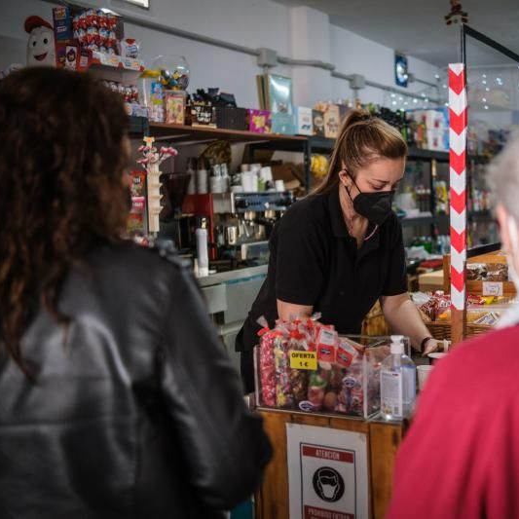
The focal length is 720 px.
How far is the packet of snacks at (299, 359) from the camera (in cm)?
212.5
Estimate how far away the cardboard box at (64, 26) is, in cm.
386.1
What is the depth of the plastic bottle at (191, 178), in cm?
516.4
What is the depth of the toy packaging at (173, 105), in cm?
459.4
